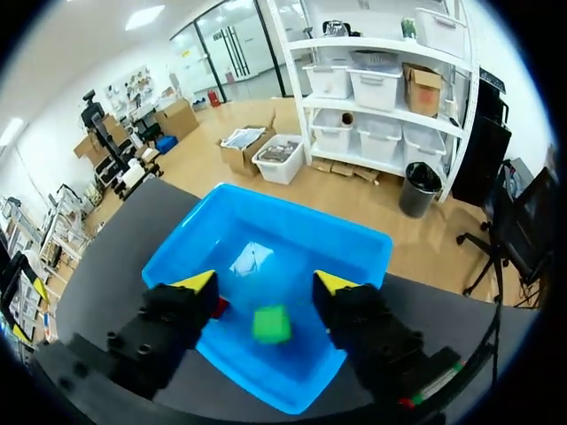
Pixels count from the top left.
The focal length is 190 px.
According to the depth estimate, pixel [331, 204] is 117.7 cm from the camera.
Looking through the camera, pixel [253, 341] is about 16.8 cm away.
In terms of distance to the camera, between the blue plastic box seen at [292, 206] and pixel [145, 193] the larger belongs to pixel [145, 193].
